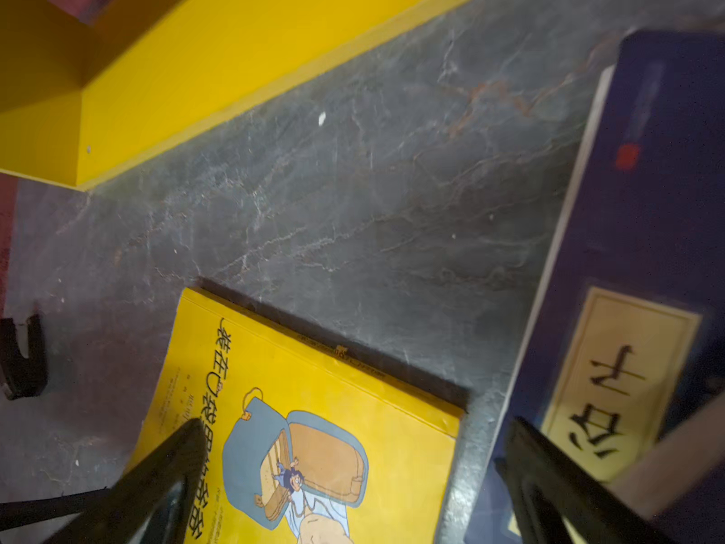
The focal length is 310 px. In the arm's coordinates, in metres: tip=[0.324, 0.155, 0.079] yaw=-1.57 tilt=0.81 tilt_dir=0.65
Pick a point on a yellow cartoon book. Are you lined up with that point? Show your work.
Yellow cartoon book: at (332, 443)
Spot straight below the gripper: (409, 397)
Offset right in the picture ~ -0.042 m
Offset up in the picture ~ -0.025 m
Picture right, in the arm's axes = (cos(yaw), sin(yaw)) = (cos(-1.57), sin(-1.57)) = (0.001, -1.000)
Picture up, in the arm's axes = (-sin(yaw), cos(yaw)) = (1.000, 0.001)
Move = offset right * picture right + offset up * picture up = -0.042 * (0.001, -1.000) + (-0.025) * (1.000, 0.001) = (-0.025, 0.042) m
New position = tip + move = (0.324, 0.155) + (-0.025, 0.042) = (0.299, 0.197) m
Length of the move = sqrt((-0.025)**2 + 0.042**2) = 0.049 m
Lined up (within 0.02 m)? 0.049 >= 0.02, so no
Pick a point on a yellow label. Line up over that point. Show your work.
Yellow label: at (628, 352)
Spot straight below the gripper: (409, 397)
Offset right in the picture ~ 0.078 m
Offset up in the picture ~ 0.024 m
Picture right, in the arm's axes = (cos(yaw), sin(yaw)) = (cos(-1.57), sin(-1.57)) = (0.001, -1.000)
Picture up, in the arm's axes = (-sin(yaw), cos(yaw)) = (1.000, 0.001)
Move = offset right * picture right + offset up * picture up = 0.078 * (0.001, -1.000) + 0.024 * (1.000, 0.001) = (0.024, -0.078) m
New position = tip + move = (0.324, 0.155) + (0.024, -0.078) = (0.348, 0.077) m
Length of the move = sqrt(0.024**2 + (-0.078)**2) = 0.082 m
Already lined up (within 0.02 m)? 0.082 >= 0.02, so no
